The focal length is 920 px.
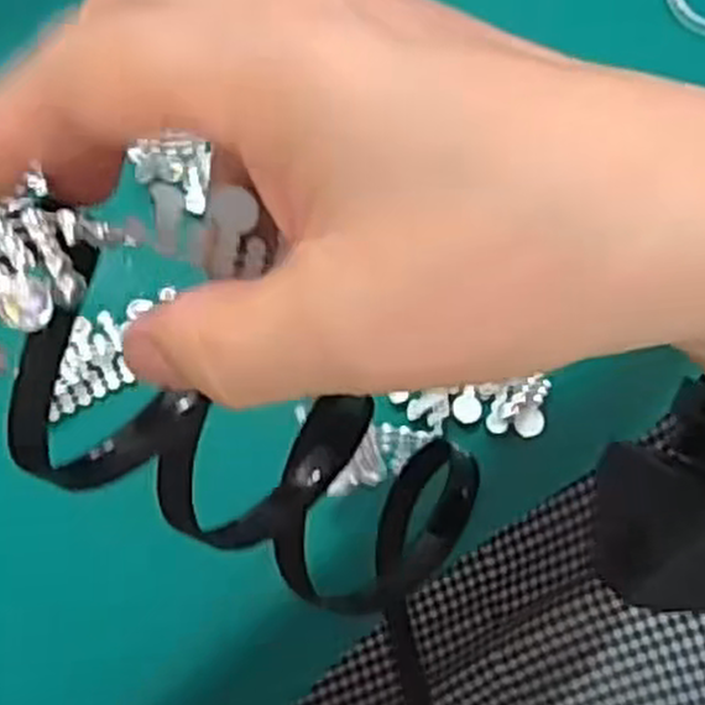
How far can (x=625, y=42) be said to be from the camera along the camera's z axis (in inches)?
15.75

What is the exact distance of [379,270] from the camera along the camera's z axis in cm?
13.3

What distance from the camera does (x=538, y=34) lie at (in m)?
0.416

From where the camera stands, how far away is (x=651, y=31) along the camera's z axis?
0.393m

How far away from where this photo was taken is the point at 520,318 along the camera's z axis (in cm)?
13.5

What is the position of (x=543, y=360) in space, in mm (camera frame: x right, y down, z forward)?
(30, 1, 142)

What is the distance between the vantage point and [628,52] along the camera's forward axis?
400 millimetres

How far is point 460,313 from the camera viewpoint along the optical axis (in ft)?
0.439

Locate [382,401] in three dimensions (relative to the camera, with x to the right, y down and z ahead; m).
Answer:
(0.011, 0.017, 0.320)

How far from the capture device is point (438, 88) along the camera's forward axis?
127mm

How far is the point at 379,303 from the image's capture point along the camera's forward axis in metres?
0.135

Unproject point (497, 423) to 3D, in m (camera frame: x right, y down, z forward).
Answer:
(0.051, 0.024, 0.319)
